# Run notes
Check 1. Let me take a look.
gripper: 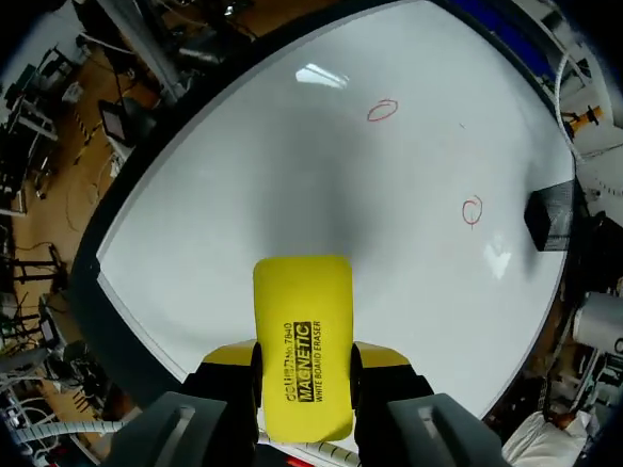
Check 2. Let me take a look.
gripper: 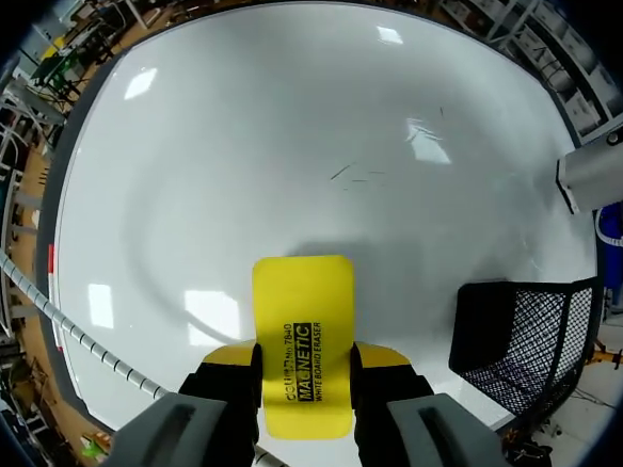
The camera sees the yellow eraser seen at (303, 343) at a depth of 0.090 m.
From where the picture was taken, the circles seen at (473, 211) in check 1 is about 0.210 m away.
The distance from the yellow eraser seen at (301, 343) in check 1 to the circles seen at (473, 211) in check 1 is 0.238 m.
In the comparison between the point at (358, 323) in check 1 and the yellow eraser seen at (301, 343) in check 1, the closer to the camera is the yellow eraser seen at (301, 343) in check 1.
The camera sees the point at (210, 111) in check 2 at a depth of 0.161 m.
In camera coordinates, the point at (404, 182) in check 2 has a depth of 0.152 m.
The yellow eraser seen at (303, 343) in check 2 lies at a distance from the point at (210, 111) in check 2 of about 0.191 m.
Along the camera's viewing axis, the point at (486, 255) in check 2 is 0.144 m out.
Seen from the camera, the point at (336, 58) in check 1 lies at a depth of 0.223 m.
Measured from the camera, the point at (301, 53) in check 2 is 0.174 m away.
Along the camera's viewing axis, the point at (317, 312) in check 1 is 0.093 m out.
